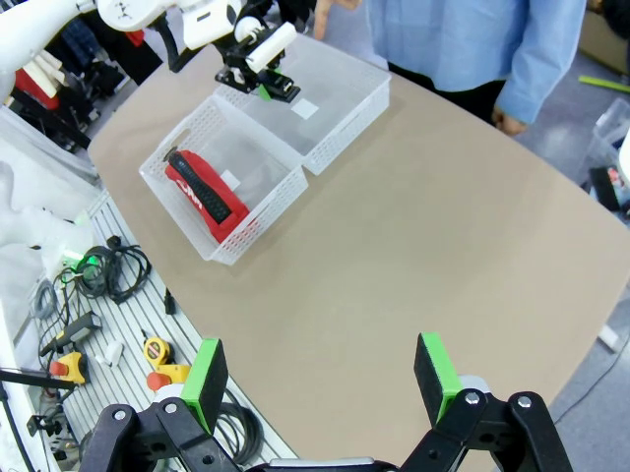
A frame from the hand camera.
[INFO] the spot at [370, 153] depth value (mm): 591
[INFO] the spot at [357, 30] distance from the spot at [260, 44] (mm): 1966
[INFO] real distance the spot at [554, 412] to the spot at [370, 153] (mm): 1244
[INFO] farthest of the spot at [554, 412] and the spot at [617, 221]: spot at [554, 412]
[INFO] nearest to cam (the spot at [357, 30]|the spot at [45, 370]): spot at [45, 370]
